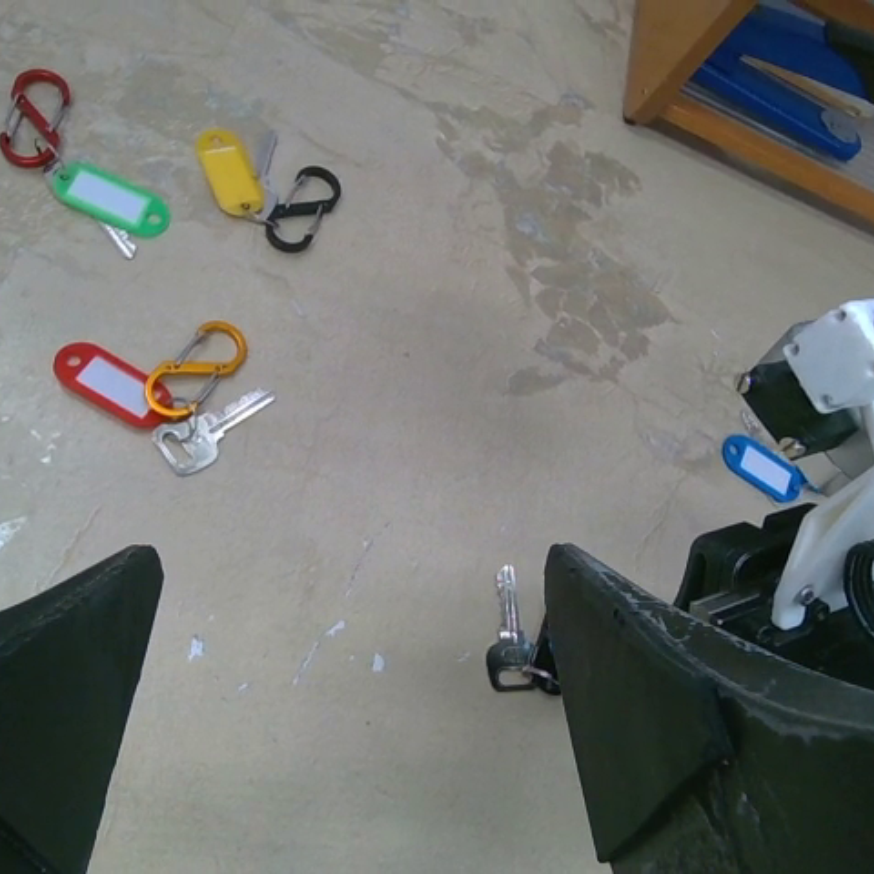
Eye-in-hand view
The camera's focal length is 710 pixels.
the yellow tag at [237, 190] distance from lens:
323 mm
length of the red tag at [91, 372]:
41 mm
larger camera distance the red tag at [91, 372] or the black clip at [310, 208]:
The black clip
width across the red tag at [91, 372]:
22 mm
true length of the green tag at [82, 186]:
51 mm
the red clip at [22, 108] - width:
22 mm
